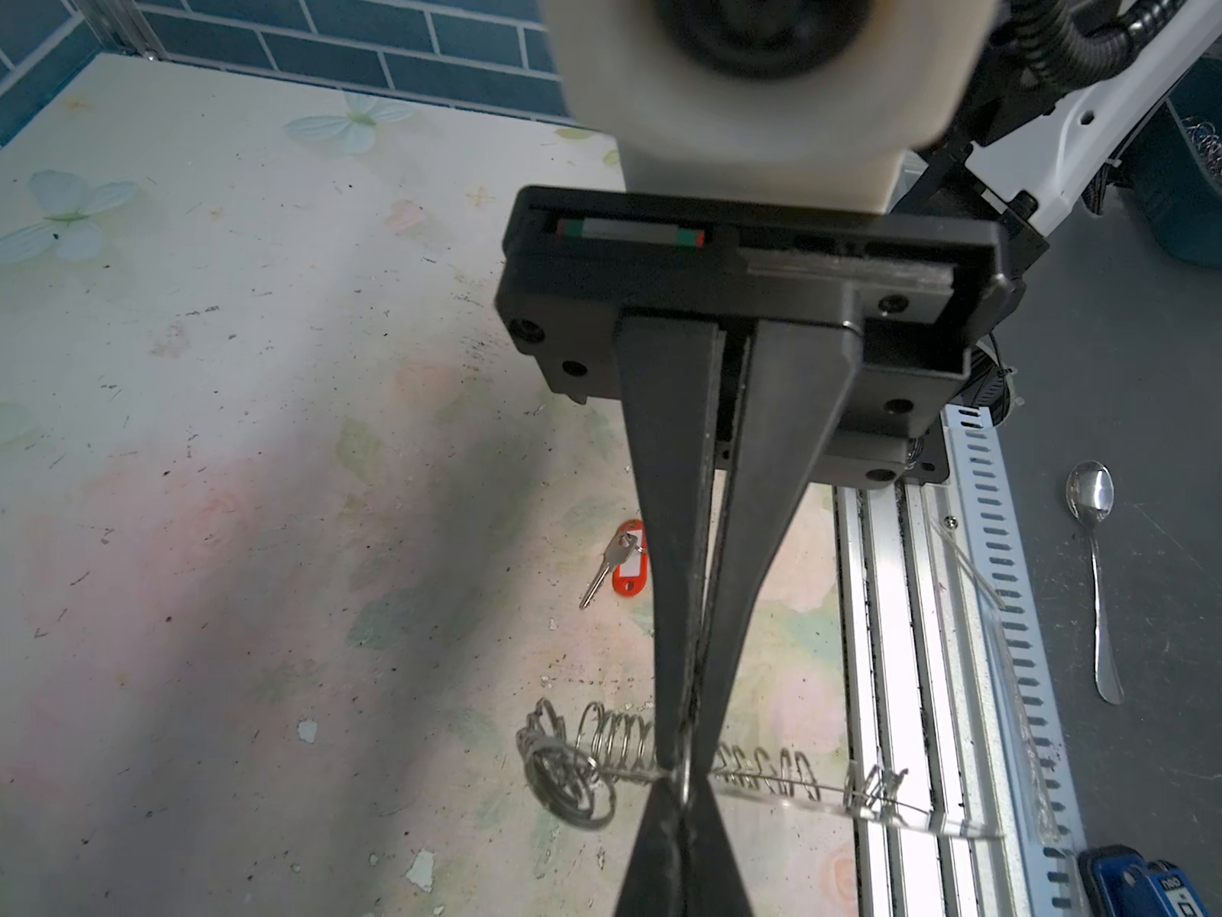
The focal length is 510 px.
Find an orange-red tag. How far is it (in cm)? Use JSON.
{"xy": [628, 578], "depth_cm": 32.6}
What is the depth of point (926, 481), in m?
0.379
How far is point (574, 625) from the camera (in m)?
0.311
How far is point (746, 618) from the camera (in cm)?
9.6
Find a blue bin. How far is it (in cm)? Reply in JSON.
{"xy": [1208, 231], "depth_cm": 49.2}
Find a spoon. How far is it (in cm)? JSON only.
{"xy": [1091, 485], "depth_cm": 38.1}
